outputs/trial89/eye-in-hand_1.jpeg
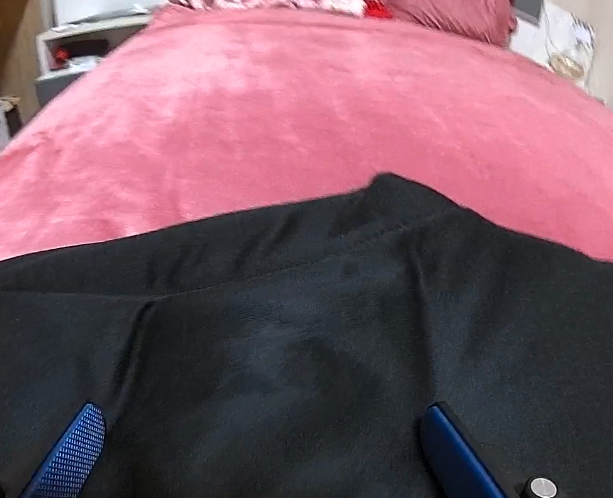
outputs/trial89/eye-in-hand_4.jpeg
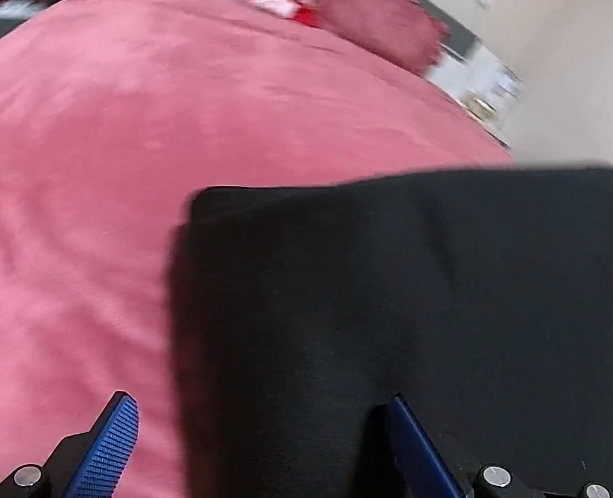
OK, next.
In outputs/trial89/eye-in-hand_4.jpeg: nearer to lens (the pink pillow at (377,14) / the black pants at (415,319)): the black pants
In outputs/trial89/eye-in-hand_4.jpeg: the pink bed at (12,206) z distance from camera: 195 millimetres
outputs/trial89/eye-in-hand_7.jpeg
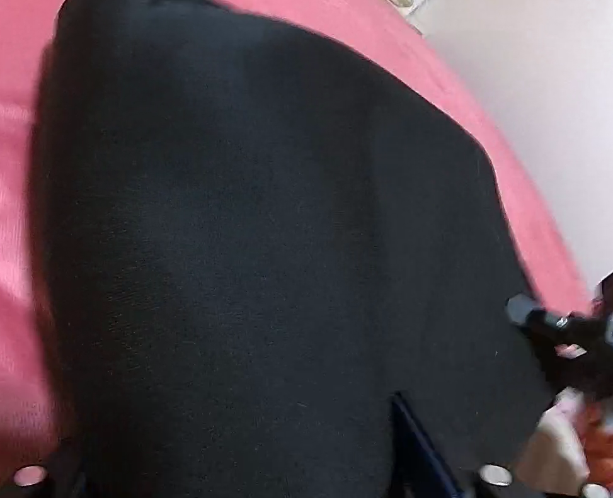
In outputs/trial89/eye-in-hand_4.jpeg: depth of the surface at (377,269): 149 millimetres
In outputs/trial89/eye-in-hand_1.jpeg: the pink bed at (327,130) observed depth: 281 millimetres
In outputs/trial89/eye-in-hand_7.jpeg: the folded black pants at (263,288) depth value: 100 millimetres
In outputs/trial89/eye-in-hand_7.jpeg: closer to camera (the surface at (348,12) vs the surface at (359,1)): the surface at (348,12)
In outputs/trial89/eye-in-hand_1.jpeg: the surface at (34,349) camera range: 111 millimetres
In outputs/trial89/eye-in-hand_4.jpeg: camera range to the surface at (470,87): 2042 millimetres
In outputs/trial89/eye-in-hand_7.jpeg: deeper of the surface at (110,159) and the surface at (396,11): the surface at (396,11)
